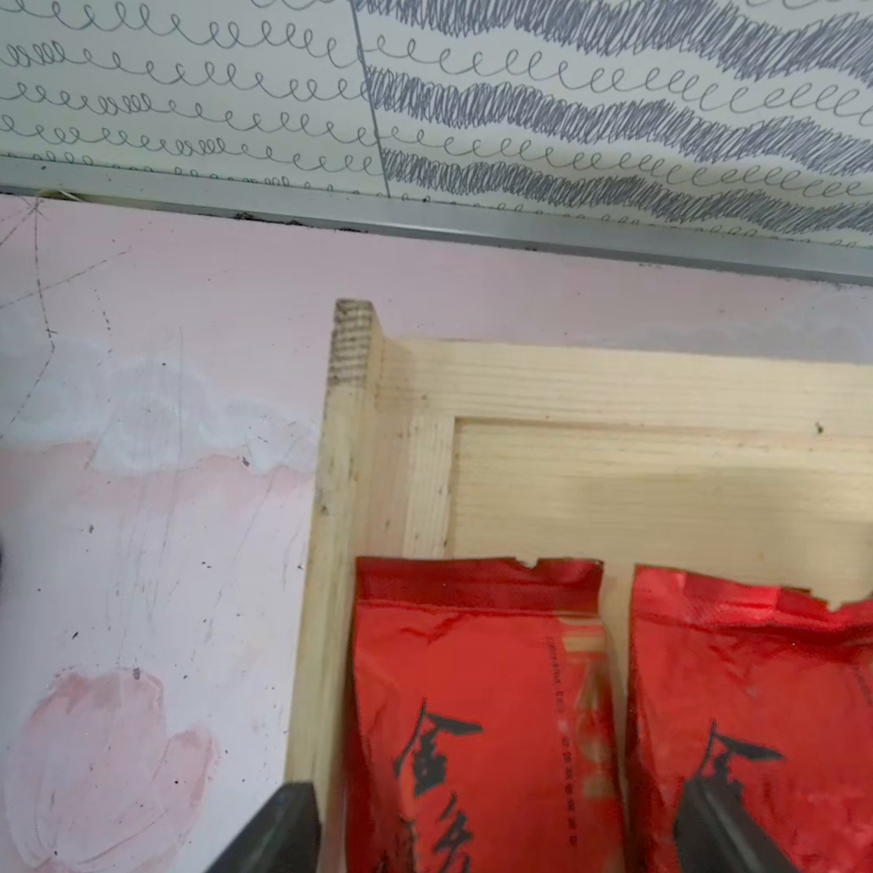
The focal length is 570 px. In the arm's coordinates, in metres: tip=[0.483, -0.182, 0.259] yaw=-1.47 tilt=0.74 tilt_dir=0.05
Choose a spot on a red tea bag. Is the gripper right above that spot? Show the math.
Red tea bag: pixel (764, 689)
Spot straight below the gripper: (498, 813)
Gap right in the image: about 0.047 m
Gap up in the image: about 0.018 m
Image right, in the arm's axes = (cos(yaw), sin(yaw)) = (cos(-1.47), sin(-1.47)) = (0.101, -0.995)
Image up, in the arm's axes = (-sin(yaw), cos(yaw)) = (0.995, 0.101)
Move = gap right * image right + gap up * image up = 0.047 * (0.101, -0.995) + 0.018 * (0.995, 0.101) = (0.023, -0.045) m
Goal = tip + move = (0.483, -0.182) + (0.023, -0.045) = (0.506, -0.227) m
Distance to move = sqrt(0.023^2 + (-0.045)^2) = 0.051 m
Lined up (within 0.02 m)? 0.051 >= 0.02, so no
